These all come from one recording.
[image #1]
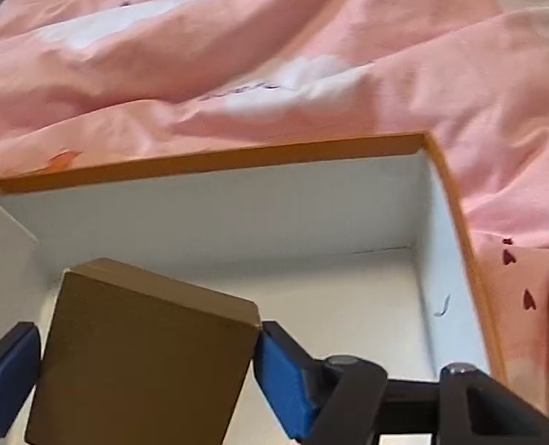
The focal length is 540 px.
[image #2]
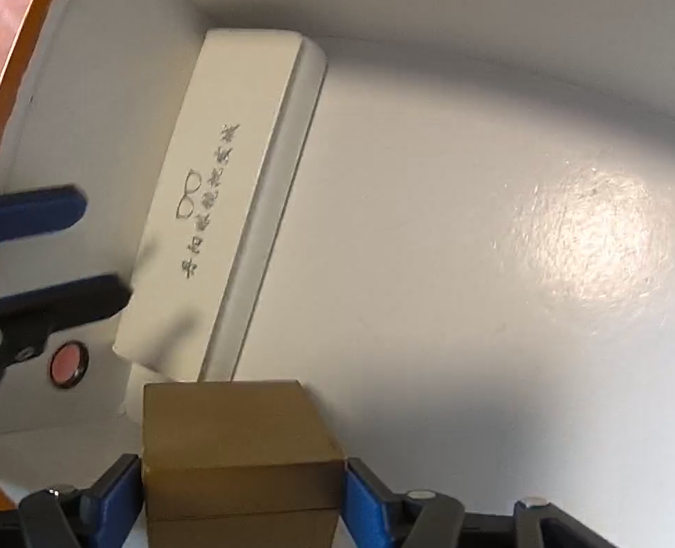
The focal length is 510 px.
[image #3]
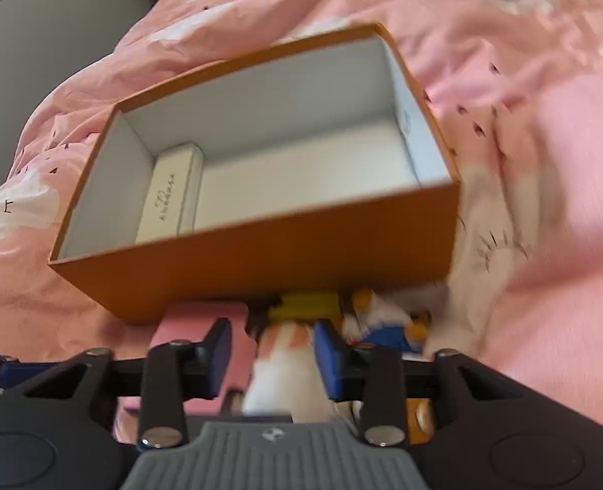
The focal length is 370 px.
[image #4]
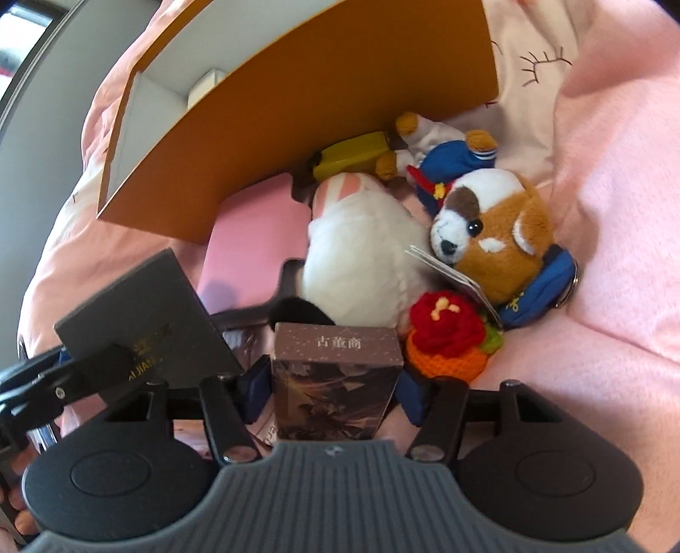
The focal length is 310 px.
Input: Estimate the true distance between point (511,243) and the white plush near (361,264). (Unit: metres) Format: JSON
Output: {"estimate_m": 0.066}
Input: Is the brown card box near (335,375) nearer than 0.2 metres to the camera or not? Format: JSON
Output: {"estimate": true}
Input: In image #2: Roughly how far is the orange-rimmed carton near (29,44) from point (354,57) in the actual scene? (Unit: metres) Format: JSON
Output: {"estimate_m": 0.129}
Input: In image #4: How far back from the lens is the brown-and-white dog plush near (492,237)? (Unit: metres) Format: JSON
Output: {"estimate_m": 0.116}
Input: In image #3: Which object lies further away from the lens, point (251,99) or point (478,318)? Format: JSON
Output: {"estimate": "point (251,99)"}
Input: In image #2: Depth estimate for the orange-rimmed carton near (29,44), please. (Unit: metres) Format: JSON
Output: {"estimate_m": 0.153}
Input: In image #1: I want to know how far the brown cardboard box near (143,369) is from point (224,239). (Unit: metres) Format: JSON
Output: {"estimate_m": 0.251}
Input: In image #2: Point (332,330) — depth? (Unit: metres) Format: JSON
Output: {"estimate_m": 0.206}
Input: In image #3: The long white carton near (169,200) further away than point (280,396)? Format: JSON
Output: {"estimate": true}
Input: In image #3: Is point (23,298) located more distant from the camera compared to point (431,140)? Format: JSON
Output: {"estimate": true}
